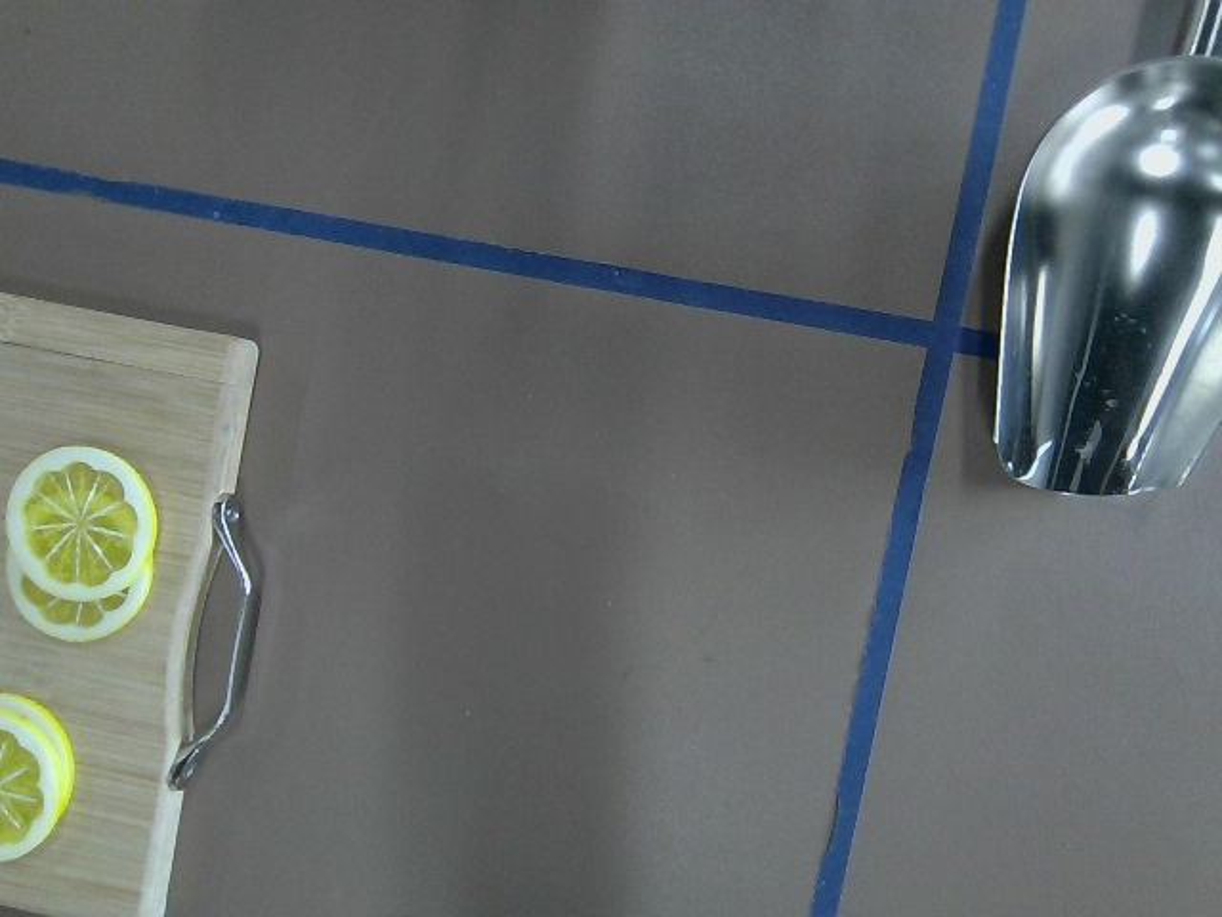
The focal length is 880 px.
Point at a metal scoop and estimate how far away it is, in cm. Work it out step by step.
Location: (1110, 377)
Edge pixels: (1107, 83), (1107, 493)
Apparent size = 493 - 83 = 410 px
Actual size ≈ 13.8 cm
Depth = focal length × actual size / apparent size = 880 × 13.8 / 410 = 29.6 cm
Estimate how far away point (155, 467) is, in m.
0.334
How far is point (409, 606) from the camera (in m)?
0.346
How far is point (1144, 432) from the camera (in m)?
0.300
